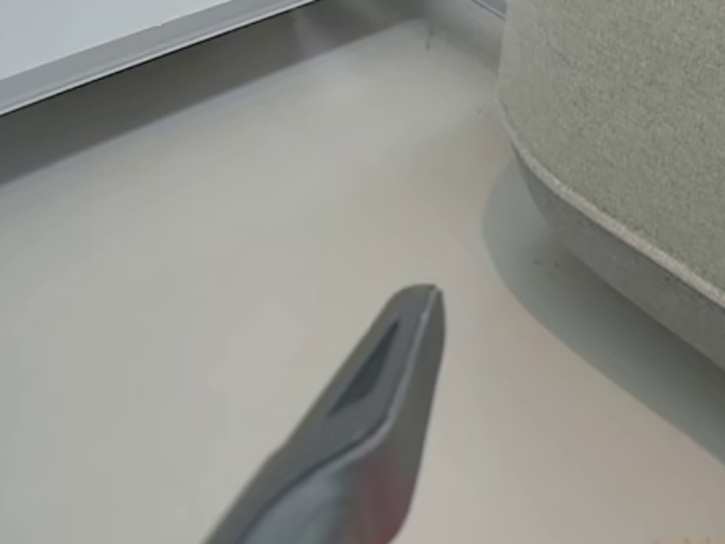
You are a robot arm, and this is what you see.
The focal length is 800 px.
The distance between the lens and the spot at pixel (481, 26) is 66.6 cm.
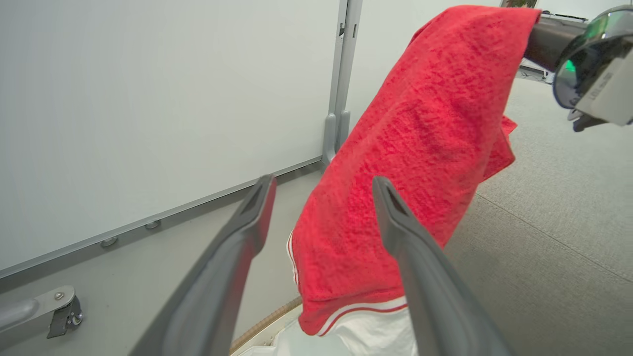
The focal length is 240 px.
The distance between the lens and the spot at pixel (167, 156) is 54.1 cm.
